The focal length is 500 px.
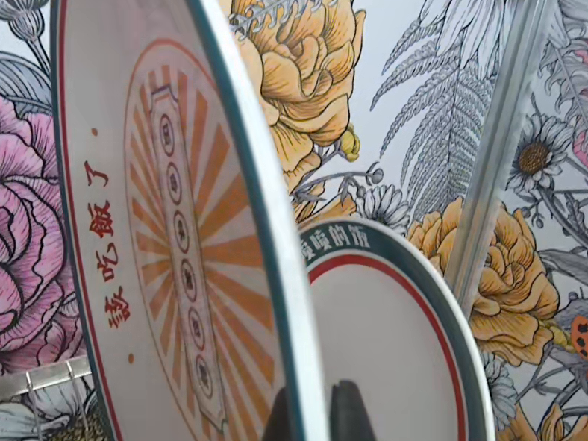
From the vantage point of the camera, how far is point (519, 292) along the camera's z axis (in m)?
0.78

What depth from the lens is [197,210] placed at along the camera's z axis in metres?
0.15

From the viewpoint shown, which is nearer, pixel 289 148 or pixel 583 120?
pixel 289 148

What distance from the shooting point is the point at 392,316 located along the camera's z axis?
0.31 metres

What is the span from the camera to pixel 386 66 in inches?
23.20

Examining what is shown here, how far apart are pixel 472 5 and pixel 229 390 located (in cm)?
62.7

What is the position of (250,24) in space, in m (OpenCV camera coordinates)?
(-0.043, -0.179, 0.470)

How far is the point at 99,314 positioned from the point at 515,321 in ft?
2.33

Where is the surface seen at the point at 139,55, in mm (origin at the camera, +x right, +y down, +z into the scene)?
(-49, -50, 157)

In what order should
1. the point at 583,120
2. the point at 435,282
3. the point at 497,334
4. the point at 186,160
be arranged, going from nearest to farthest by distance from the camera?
the point at 186,160 < the point at 435,282 < the point at 583,120 < the point at 497,334

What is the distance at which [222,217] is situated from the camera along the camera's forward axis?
0.13 metres

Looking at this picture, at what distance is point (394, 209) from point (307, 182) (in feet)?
0.55

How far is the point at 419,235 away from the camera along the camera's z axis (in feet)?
2.50

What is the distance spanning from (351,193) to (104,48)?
49.1cm

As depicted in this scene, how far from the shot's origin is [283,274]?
0.231 feet

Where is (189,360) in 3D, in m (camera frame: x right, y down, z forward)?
(-0.034, 0.042, 0.179)

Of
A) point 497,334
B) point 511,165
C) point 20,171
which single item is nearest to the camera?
point 20,171

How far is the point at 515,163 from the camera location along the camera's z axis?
750 millimetres

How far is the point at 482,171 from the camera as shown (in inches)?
30.32

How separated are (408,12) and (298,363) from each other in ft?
1.90

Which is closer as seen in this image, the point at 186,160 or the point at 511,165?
the point at 186,160

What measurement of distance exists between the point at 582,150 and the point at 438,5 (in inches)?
10.98

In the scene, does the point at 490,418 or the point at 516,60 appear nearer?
the point at 490,418
